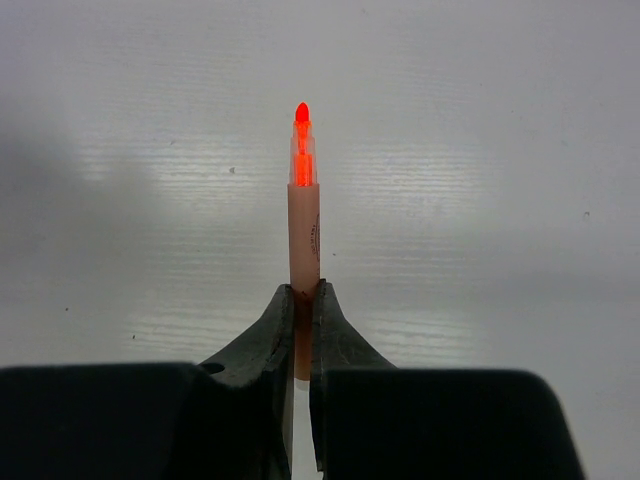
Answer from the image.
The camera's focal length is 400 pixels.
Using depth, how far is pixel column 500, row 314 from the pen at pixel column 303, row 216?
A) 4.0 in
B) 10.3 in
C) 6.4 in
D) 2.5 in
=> C
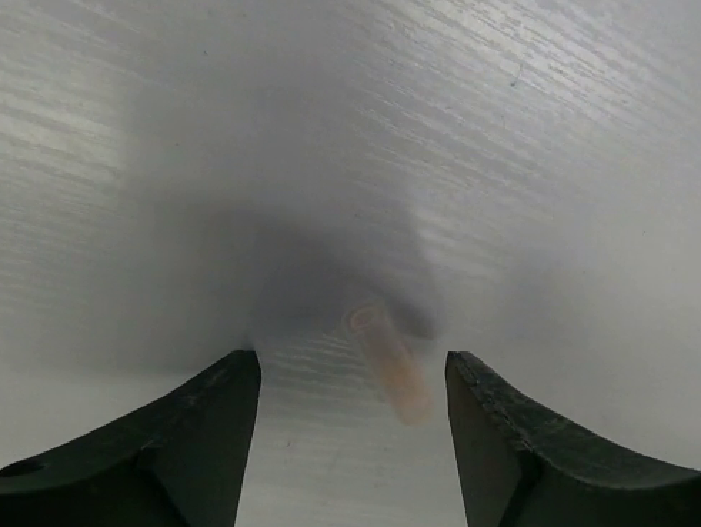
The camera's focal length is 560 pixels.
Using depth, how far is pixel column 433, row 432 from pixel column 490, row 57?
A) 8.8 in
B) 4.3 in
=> B
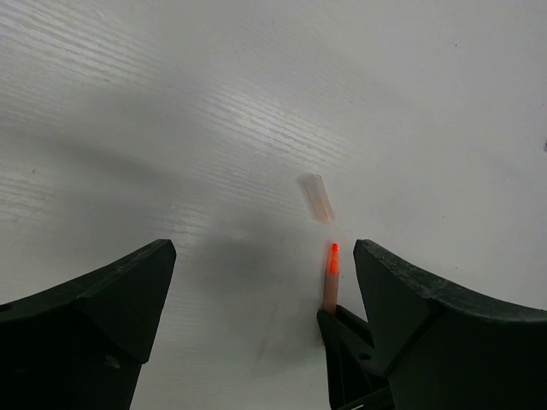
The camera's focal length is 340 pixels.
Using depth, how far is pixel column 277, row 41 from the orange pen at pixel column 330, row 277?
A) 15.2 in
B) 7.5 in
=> B
